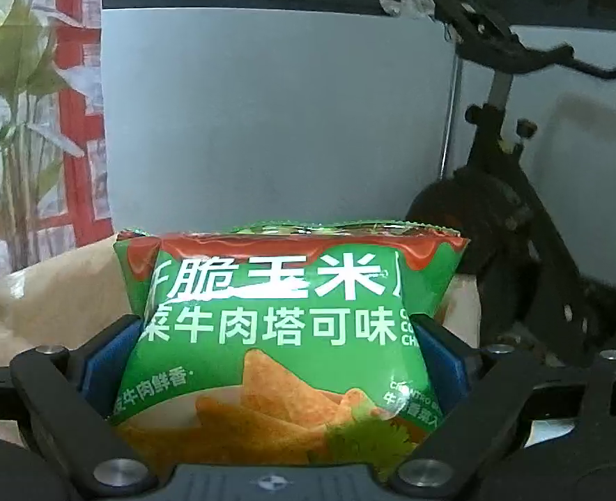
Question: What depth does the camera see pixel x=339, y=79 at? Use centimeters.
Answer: 139.5 cm

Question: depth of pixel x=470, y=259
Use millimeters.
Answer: 1342 mm

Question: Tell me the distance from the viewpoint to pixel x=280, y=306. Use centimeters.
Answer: 10.9 cm

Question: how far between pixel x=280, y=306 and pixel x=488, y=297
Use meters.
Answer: 1.332 m

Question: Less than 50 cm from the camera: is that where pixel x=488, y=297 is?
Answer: No

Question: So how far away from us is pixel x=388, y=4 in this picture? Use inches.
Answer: 58.1 in

